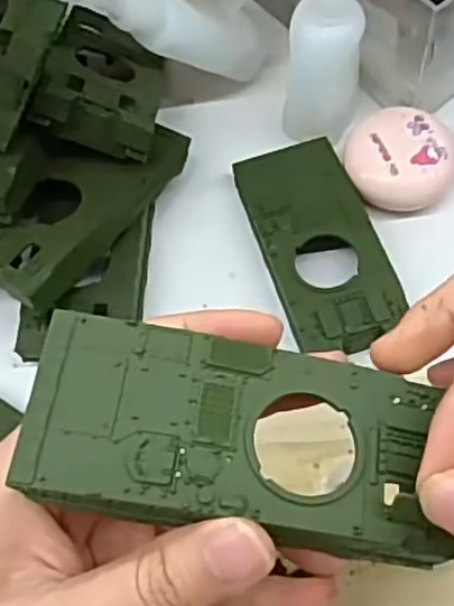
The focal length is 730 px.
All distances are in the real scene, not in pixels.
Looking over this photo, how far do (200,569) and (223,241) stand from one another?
7.49 inches

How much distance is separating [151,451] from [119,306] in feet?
0.469

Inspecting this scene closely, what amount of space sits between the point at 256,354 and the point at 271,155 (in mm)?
173

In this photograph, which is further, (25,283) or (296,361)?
(25,283)

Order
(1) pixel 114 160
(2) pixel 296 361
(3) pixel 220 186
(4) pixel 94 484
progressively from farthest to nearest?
(3) pixel 220 186, (1) pixel 114 160, (2) pixel 296 361, (4) pixel 94 484

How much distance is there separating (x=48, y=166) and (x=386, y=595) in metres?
0.213

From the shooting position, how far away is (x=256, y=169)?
0.331 metres

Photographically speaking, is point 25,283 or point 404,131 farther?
point 404,131

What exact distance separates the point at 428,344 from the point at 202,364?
59mm

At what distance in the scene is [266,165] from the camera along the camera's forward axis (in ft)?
1.087

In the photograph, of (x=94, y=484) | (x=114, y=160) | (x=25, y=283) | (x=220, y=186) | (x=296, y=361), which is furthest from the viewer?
(x=220, y=186)

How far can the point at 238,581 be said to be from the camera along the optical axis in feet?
0.514

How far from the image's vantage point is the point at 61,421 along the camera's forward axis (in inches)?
6.62

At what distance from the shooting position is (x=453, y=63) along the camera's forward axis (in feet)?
1.176

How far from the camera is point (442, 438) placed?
16.6 cm

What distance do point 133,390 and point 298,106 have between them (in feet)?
0.624

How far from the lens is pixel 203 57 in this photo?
0.327m

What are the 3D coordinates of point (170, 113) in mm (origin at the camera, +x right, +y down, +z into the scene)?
(-26, -90, 362)

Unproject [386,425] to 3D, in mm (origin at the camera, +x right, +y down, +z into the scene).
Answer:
(40, 31, 180)

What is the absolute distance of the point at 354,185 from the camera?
12.51 inches

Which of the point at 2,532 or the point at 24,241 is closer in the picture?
the point at 2,532

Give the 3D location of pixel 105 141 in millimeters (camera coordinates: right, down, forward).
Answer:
(-47, -63, 301)

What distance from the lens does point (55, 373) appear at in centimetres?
17.4
